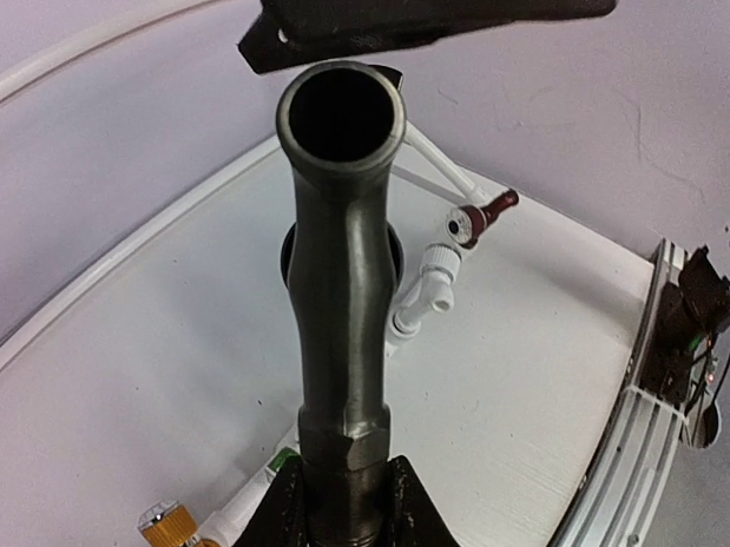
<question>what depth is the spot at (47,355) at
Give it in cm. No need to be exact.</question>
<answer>44 centimeters</answer>
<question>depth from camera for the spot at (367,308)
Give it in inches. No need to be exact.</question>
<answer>3 inches</answer>
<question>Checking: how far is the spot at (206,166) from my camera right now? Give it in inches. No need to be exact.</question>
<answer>27 inches</answer>
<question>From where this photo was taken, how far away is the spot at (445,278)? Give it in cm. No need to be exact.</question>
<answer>37 centimeters</answer>
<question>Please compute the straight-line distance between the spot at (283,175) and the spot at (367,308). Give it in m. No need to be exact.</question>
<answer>0.66 meters</answer>
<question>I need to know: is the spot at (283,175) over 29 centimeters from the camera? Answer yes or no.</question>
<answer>Yes</answer>
